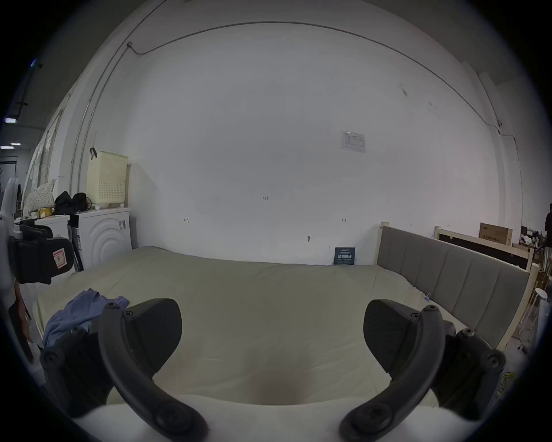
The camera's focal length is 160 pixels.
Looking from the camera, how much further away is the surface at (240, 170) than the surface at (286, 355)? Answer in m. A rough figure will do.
0.78 metres.
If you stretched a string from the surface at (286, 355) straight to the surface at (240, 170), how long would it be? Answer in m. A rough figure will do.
1.13 metres.
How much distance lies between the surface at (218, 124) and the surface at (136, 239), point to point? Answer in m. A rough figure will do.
1.32 metres.
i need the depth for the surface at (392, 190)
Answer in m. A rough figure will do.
1.16 metres.
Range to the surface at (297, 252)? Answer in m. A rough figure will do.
1.21 metres.
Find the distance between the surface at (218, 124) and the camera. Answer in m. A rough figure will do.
1.11 metres.
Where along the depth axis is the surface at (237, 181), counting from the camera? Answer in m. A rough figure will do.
1.16 metres.
